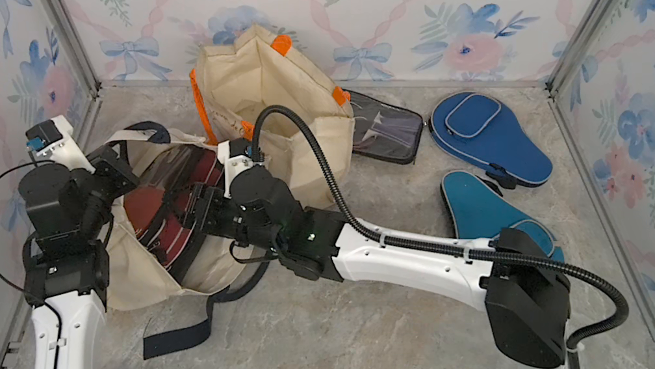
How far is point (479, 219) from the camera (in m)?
0.95
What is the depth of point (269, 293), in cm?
89.9
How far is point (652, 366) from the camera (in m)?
0.82
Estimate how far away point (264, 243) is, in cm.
64.0
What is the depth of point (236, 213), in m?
0.67
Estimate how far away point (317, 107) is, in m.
0.95
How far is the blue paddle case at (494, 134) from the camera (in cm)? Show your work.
Edges: (434, 103), (553, 166)
Actual size ≈ 28.8 cm
Size in the image = √((553 − 434)² + (166 − 103)²) = 135 px
Focal length ≈ 490 px
Distance = focal length × actual size ÷ size in the image = 490 × 28.8 ÷ 135 = 104.5 cm
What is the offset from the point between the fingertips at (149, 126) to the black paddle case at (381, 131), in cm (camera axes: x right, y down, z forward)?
42.3, 0.5, 35.3
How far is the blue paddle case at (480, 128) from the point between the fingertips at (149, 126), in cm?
72.0
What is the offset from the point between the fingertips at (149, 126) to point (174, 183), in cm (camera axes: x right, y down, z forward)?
1.0, 10.1, 11.7
